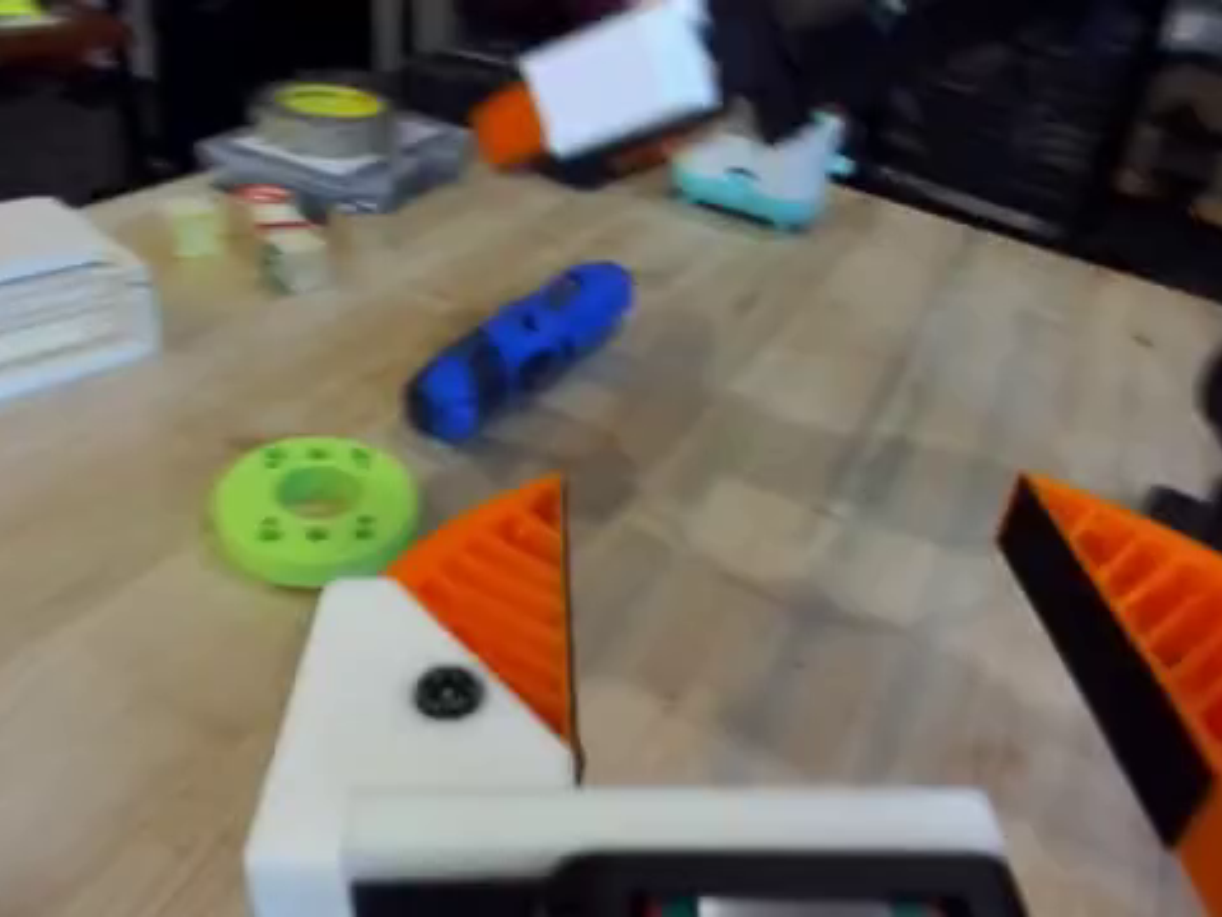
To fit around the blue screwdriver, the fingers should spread 2.0 inches.
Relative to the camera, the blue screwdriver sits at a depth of 20.2 inches.
